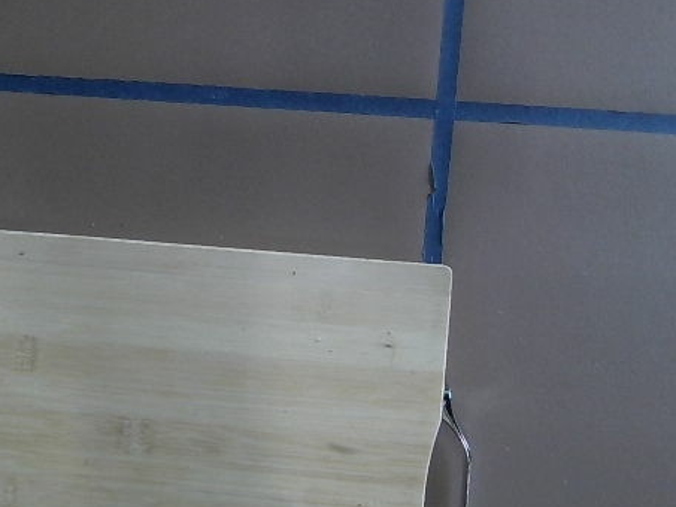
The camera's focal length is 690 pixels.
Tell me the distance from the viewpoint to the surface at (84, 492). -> Roughly 35.9 centimetres.
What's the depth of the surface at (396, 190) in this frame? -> Roughly 37.5 centimetres.
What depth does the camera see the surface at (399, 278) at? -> Roughly 36.5 centimetres.
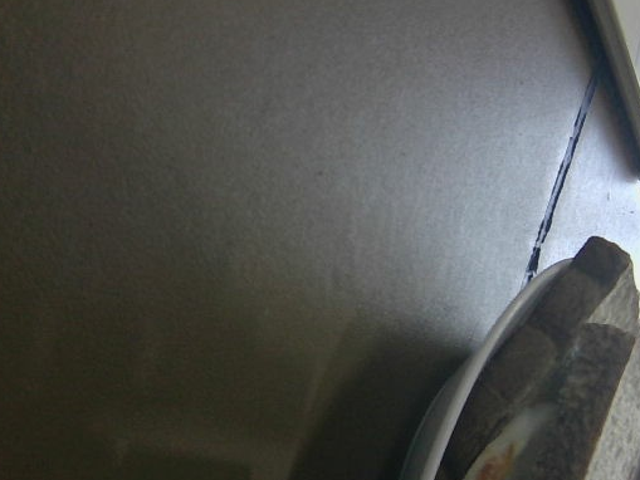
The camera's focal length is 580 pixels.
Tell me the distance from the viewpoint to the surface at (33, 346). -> Roughly 10.8 centimetres.
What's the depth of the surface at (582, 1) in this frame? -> Roughly 25.9 centimetres.
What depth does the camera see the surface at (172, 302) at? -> Roughly 12.9 centimetres.
